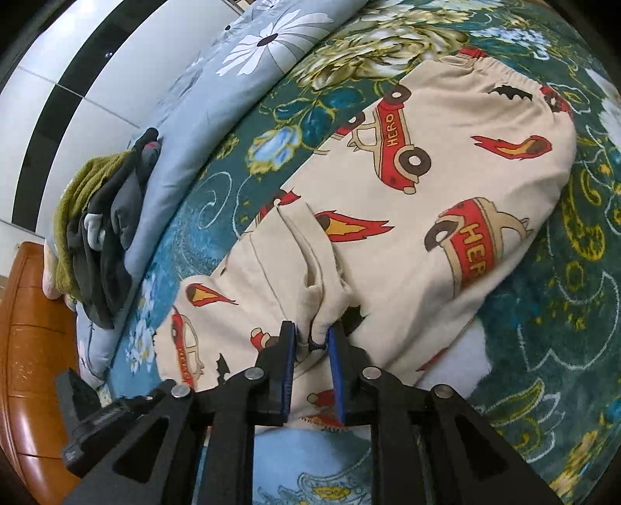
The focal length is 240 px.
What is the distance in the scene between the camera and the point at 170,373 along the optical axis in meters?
0.224

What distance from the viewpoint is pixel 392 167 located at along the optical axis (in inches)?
5.87

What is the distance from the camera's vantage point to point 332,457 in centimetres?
13.1

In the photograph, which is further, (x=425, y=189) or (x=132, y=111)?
(x=132, y=111)

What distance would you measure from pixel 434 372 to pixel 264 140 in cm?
28.2

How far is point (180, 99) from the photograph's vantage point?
541 mm

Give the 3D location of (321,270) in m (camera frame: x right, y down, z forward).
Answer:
(0.007, 0.003, 0.138)

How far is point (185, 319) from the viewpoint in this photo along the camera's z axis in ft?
0.727

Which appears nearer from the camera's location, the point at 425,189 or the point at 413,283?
the point at 413,283

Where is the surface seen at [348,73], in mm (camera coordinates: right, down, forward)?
(46, -225, 209)

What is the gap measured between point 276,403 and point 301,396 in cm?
7.7

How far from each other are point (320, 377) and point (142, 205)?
1.401 feet

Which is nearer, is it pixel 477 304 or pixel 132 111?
pixel 477 304

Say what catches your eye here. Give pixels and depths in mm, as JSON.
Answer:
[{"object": "pale blue daisy-print quilt", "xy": [217, 89], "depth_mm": 295}]

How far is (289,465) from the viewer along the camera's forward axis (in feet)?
0.476

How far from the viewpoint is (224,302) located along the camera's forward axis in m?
0.186

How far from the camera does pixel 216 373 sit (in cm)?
18.8

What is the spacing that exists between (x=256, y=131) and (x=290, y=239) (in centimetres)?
20.3
